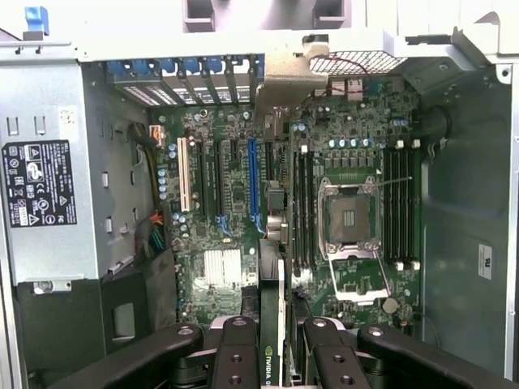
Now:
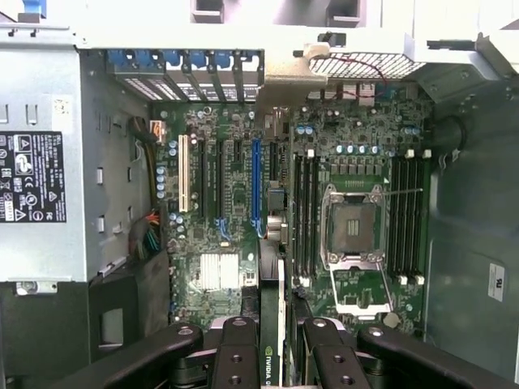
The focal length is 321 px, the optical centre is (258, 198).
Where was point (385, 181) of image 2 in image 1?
[377, 172]
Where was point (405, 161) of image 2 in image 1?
[395, 152]
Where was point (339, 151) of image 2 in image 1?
[332, 145]
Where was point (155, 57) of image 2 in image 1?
[151, 65]
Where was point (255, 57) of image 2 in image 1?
[245, 61]
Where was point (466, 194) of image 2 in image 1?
[454, 180]
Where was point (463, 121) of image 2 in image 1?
[448, 111]
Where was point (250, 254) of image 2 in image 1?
[252, 248]
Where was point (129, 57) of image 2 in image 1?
[127, 66]
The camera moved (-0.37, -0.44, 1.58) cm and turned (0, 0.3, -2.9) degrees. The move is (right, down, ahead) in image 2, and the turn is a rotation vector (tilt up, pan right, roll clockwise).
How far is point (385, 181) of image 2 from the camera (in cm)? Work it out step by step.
In image 1: (377, 172)
Lens distortion: small
Without the rotation = (377, 172) rotated by (0, -0.3, 2.9) degrees = (376, 178)
Shift in x = 376 − 385 = -9 px, too small to triangulate
Depth by eye ≈ 37.5 cm
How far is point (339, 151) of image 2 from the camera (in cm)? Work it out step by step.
In image 1: (332, 145)
Lens distortion: small
Without the rotation = (332, 145) rotated by (0, -0.3, 2.9) degrees = (333, 149)
Shift in x = 333 − 339 = -6 px, too small to triangulate
Depth by eye ≈ 36.5 cm
